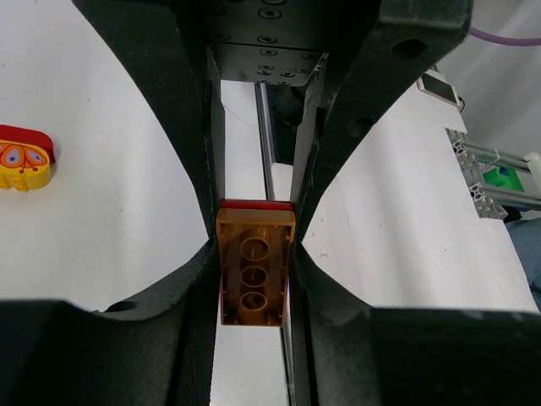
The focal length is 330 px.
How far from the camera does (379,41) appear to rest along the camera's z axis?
72 millimetres

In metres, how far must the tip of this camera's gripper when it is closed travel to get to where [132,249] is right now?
0.28

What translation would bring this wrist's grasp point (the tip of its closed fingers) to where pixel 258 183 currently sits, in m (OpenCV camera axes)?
(-0.011, -0.051, 0.349)

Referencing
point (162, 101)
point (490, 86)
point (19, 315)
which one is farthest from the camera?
point (490, 86)

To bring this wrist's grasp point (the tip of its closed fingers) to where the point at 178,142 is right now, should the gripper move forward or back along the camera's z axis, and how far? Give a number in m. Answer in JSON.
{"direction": "back", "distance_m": 0.039}

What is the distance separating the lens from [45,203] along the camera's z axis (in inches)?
14.20

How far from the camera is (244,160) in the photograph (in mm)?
506

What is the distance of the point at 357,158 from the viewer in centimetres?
63.1

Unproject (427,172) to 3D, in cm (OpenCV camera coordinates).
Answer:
(34.0, -6.9, 70.8)

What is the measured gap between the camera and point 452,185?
0.73 m

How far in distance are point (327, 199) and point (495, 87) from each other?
95.7 centimetres

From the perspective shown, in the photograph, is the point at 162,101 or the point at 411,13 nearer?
the point at 411,13

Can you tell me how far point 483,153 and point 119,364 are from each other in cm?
96.2

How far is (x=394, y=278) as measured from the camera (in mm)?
549

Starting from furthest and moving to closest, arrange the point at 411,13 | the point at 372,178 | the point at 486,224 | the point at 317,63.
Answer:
the point at 486,224
the point at 372,178
the point at 317,63
the point at 411,13

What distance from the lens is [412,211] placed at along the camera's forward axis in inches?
25.03

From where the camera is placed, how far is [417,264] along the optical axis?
58.3 centimetres

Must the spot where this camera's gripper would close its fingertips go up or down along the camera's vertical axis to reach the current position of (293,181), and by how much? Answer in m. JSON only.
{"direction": "up", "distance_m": 0.029}

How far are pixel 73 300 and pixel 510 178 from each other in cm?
97.9

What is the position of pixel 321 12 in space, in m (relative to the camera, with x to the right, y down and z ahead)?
(0.014, -0.051, 0.087)

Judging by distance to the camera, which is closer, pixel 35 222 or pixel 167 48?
pixel 167 48

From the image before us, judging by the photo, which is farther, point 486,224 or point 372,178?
point 486,224

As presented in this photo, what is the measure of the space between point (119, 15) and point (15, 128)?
373 mm

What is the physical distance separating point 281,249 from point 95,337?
0.11 m

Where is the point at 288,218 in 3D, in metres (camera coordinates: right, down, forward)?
(0.008, 0.005, 0.134)

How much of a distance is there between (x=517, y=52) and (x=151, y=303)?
1.32 m

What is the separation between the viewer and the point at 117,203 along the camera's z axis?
395 mm
